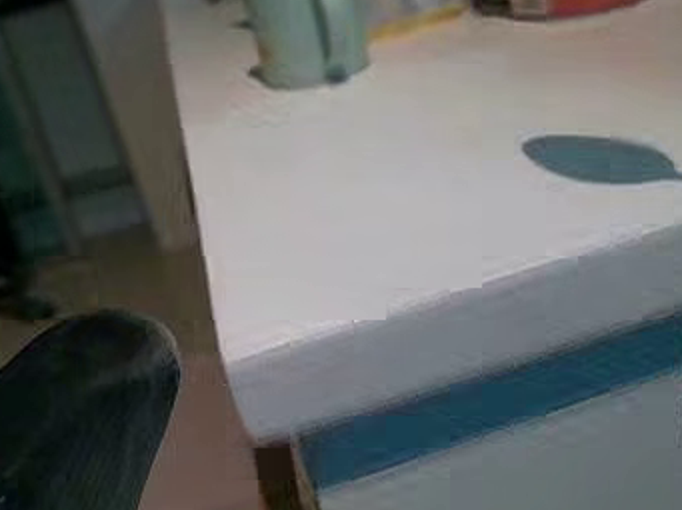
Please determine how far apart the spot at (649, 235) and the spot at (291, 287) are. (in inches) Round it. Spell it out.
Five inches.
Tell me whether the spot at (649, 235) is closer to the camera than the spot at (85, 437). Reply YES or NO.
NO.
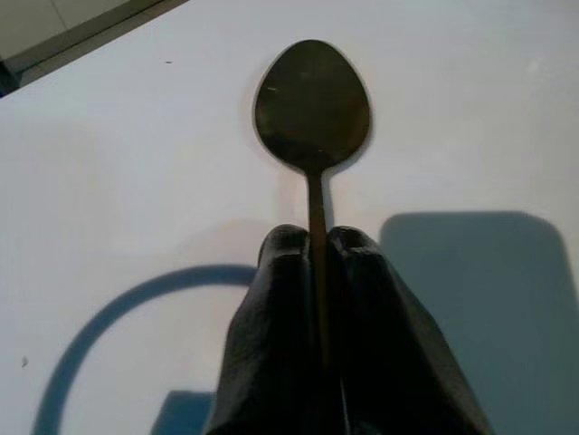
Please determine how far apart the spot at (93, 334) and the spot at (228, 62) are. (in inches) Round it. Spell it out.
Four inches.
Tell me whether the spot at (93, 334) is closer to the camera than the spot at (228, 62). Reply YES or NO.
YES.
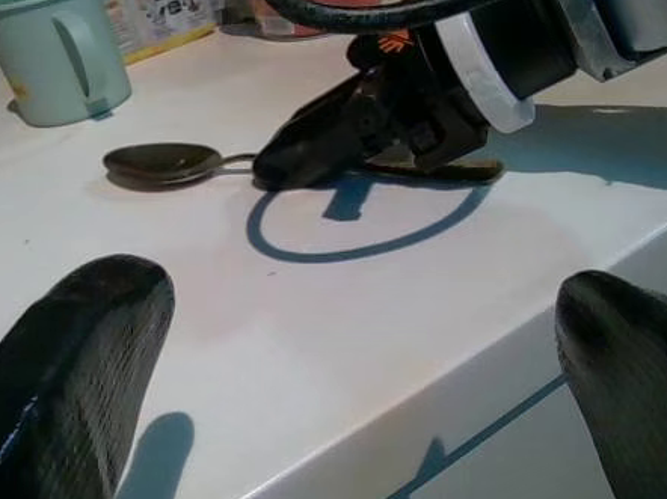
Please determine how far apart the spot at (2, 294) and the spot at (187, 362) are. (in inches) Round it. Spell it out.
Four inches.
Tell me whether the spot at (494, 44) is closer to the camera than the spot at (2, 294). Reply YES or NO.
YES.
